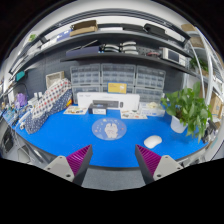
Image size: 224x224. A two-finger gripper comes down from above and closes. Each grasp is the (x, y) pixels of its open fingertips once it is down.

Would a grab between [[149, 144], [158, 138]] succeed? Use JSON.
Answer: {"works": false, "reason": "too_narrow"}

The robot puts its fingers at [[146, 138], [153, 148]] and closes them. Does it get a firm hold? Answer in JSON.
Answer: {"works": true}

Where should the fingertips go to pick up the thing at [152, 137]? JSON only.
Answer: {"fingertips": [[146, 137], [155, 147]]}

